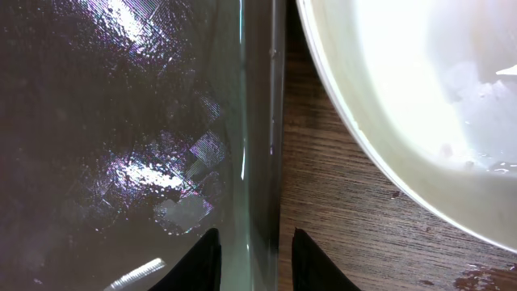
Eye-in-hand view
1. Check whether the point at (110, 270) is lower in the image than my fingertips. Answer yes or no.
Yes.
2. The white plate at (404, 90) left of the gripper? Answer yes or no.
No.
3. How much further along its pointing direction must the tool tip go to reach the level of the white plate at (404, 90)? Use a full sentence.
The gripper's remaining advance to be level with the white plate at (404, 90) is 6mm.
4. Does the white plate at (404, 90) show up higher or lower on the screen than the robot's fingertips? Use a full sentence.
The white plate at (404, 90) is higher in the frame.
